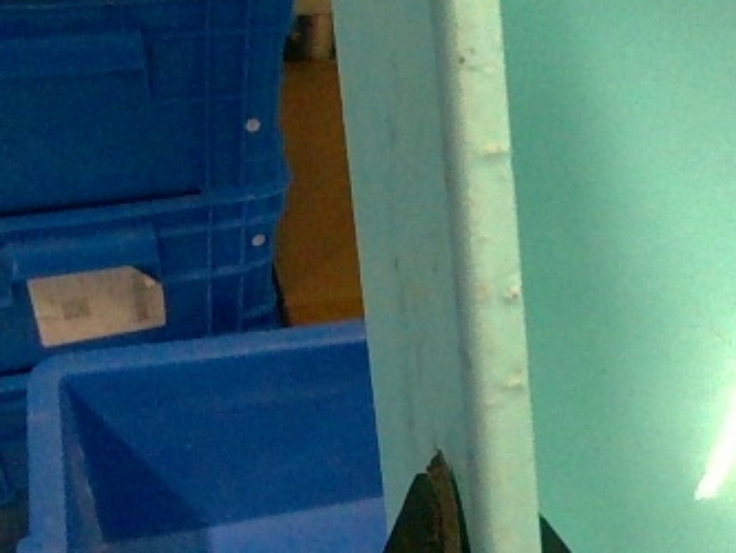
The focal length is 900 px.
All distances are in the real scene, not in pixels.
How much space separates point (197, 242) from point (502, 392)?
0.623 meters

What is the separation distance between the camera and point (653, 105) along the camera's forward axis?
0.173 meters

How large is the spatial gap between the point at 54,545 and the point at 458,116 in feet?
1.303

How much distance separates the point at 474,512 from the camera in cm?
7.4

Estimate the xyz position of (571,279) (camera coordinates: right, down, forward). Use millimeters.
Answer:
(37, 1, 165)

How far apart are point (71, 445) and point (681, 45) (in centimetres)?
40.8

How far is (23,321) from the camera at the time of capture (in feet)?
2.187

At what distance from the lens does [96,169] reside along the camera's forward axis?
2.013ft

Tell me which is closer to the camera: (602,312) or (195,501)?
(602,312)

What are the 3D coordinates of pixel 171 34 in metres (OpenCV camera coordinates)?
(-0.125, -0.154, 0.574)

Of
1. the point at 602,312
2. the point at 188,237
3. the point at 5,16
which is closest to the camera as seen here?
the point at 602,312

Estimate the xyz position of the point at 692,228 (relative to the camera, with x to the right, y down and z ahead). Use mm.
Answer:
(62, -9, 172)

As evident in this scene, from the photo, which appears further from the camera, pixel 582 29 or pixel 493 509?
pixel 582 29

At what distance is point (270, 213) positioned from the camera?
688mm

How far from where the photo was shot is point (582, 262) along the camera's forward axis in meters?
0.166

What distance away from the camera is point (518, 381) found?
0.223 feet

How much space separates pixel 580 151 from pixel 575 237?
0.054 ft

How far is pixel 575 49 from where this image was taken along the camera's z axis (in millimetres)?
170

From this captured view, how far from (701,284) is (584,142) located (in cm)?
3.6

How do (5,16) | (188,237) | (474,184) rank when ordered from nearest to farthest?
(474,184) → (5,16) → (188,237)

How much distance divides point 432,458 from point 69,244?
58.1 cm

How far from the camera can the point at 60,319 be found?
676 mm
